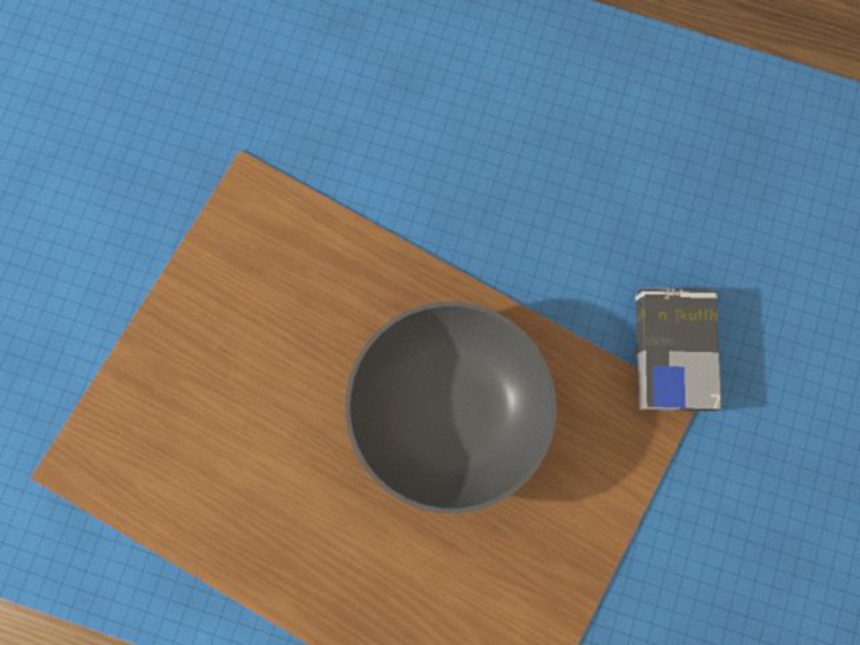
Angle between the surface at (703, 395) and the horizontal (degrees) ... 0
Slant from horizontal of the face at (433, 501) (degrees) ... 66
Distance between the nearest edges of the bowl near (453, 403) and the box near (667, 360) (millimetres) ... 65
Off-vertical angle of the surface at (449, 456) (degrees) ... 85
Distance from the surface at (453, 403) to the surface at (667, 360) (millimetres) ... 140
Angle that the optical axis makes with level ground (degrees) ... 80
